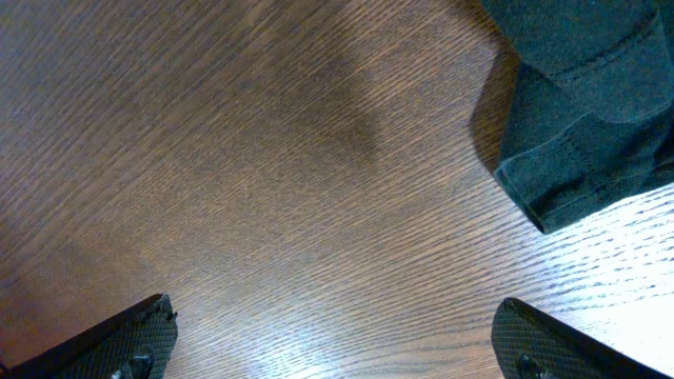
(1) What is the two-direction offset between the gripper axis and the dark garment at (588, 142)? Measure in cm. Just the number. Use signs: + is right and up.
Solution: (+9.1, +3.6)
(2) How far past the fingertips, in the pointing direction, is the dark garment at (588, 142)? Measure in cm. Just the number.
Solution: 4.6
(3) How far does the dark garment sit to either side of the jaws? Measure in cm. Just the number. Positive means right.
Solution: +9.1
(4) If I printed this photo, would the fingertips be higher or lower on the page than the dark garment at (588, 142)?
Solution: lower
